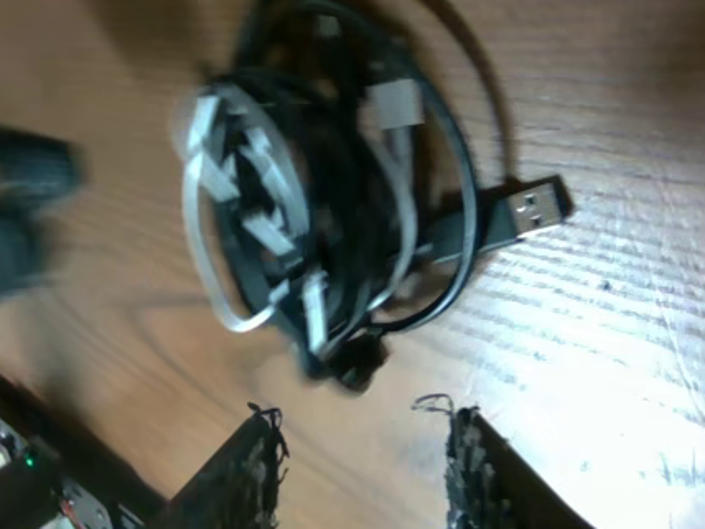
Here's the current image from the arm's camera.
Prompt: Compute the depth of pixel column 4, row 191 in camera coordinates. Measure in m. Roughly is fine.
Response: roughly 0.17 m

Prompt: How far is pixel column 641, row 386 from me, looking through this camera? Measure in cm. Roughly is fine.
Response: roughly 15 cm

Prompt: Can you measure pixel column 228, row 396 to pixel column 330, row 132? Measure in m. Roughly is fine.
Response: roughly 0.18 m

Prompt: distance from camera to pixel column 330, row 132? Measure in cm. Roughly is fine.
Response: roughly 15 cm

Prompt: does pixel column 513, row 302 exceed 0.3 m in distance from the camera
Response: nope

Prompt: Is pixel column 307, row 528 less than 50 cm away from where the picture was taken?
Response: yep

